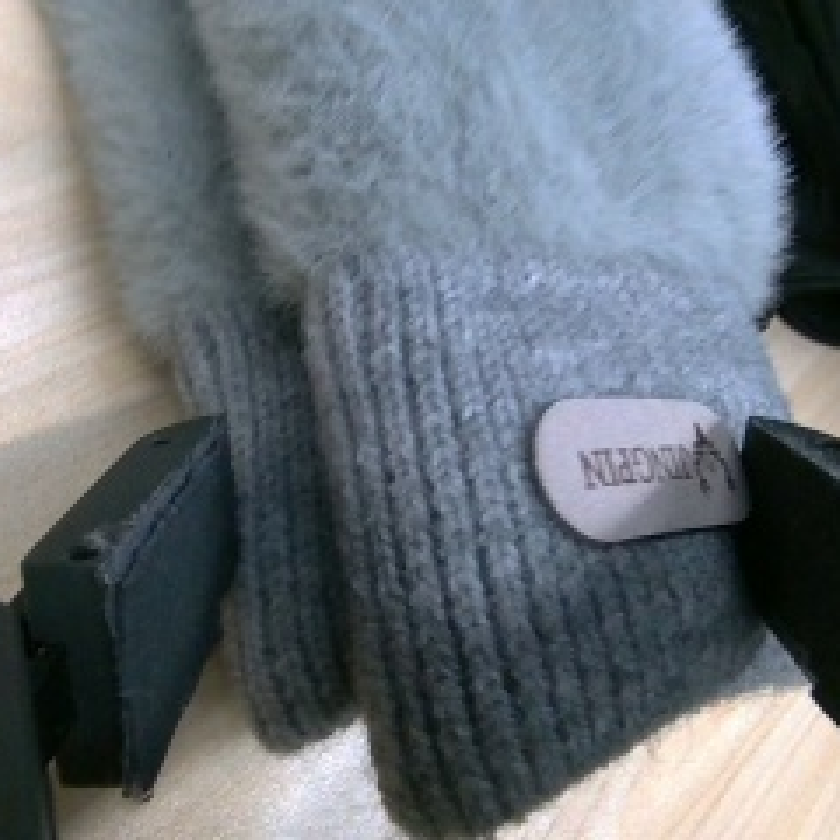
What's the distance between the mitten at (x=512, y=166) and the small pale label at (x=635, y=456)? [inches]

~1.8 in.

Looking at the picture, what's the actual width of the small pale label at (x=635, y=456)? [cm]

~2.4 cm.

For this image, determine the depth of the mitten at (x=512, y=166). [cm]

~11.1 cm.

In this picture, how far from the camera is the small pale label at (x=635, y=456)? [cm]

~10.2 cm.

